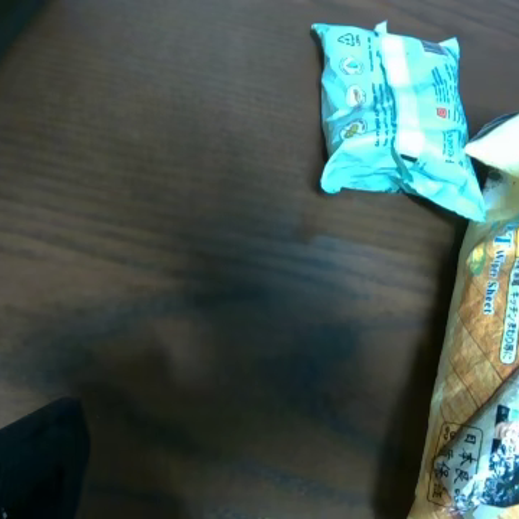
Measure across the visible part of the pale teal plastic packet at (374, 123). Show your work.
Real span ≈ 6.8 cm
Edges: (323, 126), (464, 118)
Span in pixels = √((464 − 323)² + (126 − 118)²) = 141 px
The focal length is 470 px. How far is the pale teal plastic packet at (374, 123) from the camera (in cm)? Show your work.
Distance from the camera = focal length × real span ÷ span in pixels = 470 × 6.8 ÷ 141 = 22.7 cm
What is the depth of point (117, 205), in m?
0.202
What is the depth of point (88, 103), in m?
0.218
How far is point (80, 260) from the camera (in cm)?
19.0
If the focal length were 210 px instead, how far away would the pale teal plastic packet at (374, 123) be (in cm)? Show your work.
Distance from the camera = focal length × real span ÷ span in pixels = 210 × 6.8 ÷ 141 = 10.1 cm
